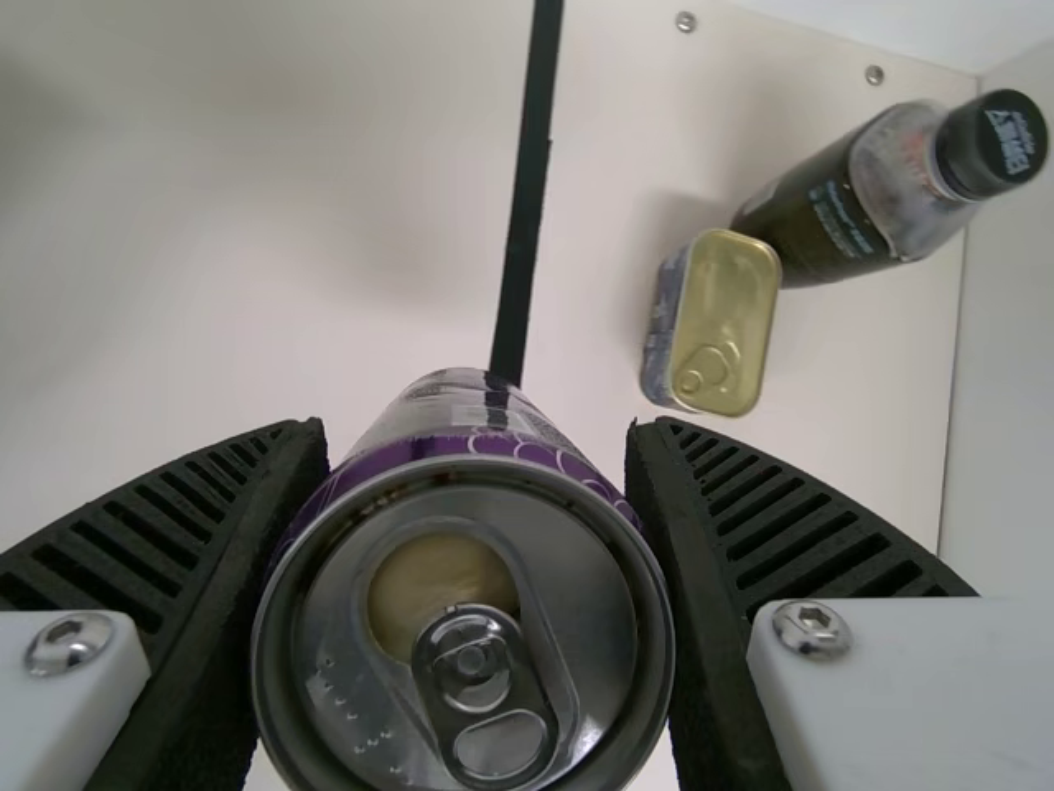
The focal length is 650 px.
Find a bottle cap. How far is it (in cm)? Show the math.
Location: (990, 139)
Edge pixels: (971, 102), (1013, 187)
Apparent size = √((1013 − 971)² + (187 − 102)²) = 95 px
True size ≈ 3.7 cm
Distance = focal length × true size ÷ apparent size = 650 × 3.7 ÷ 95 = 25.3 cm
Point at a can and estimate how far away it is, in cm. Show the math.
Location: (463, 630)
Edge pixels: (269, 580), (662, 580)
Apparent size = 662 − 269 = 393 px
True size ≈ 5.0 cm
Distance = focal length × true size ÷ apparent size = 650 × 5.0 ÷ 393 = 8.3 cm
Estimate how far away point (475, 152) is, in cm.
37.2
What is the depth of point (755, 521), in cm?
8.7
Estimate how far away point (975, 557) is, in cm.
41.4
